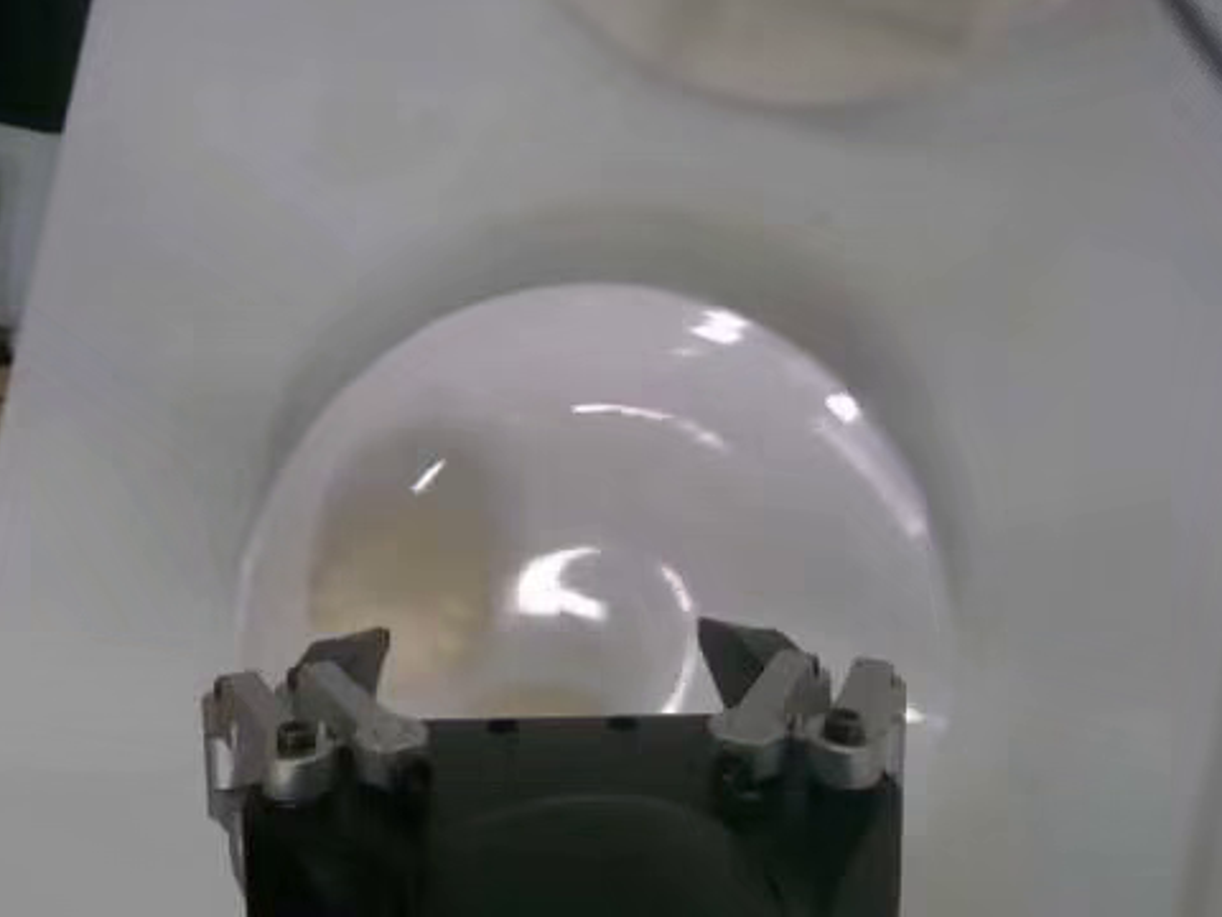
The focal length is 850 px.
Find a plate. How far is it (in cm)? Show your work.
Pixel: (596, 492)
Edges: (270, 495), (924, 511)
Apparent span = √((924 − 270)² + (511 − 495)²) = 654 px
Actual span ≈ 29.1 cm
Depth = focal length × actual span ÷ apparent span = 850 × 29.1 ÷ 654 = 37.8 cm
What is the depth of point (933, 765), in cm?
39.8
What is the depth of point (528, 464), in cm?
38.2
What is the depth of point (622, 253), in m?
0.393
